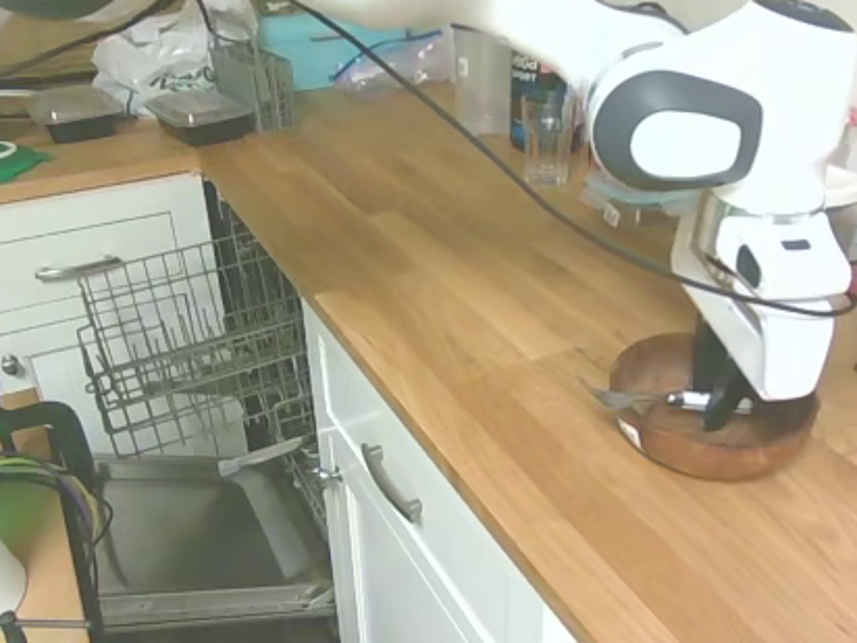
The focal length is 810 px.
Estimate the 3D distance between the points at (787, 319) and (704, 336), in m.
0.143
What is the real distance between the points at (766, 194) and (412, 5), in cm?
26.8
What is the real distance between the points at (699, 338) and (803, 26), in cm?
28.0
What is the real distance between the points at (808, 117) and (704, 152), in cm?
7.0
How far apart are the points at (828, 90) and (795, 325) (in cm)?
15.3
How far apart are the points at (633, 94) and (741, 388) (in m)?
0.272
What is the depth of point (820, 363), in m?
0.558
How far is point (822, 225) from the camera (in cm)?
56.8
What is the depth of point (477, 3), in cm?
57.9
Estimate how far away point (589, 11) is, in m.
0.603
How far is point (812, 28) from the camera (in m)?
0.497
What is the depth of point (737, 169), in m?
0.528
